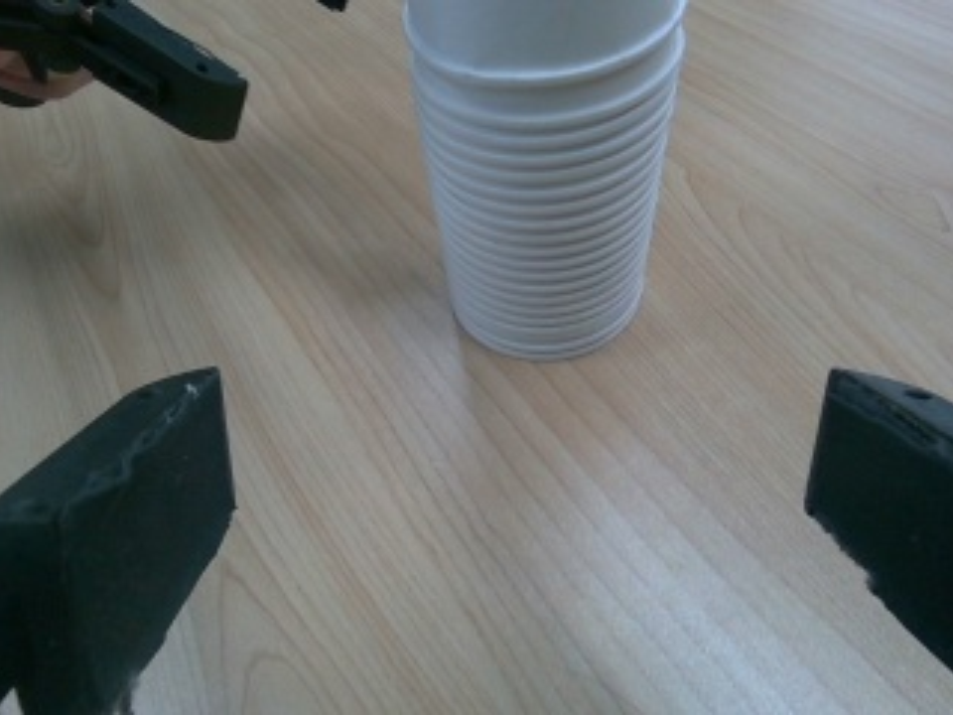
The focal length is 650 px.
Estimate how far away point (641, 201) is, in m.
0.19
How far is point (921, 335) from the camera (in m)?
0.22
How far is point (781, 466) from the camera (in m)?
0.20
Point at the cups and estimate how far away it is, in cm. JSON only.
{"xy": [552, 180], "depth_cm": 16.5}
